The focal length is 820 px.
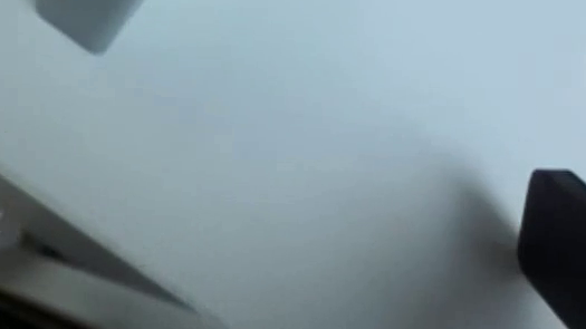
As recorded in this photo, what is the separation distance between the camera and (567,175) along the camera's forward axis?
0.537 ft

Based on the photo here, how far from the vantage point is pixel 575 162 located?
0.201m

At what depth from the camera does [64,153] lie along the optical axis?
123mm

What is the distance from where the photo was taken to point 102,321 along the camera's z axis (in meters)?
0.096

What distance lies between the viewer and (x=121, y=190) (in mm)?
126

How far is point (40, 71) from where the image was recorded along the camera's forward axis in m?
0.126

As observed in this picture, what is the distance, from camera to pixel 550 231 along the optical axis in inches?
6.30

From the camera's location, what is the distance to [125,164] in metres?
0.129
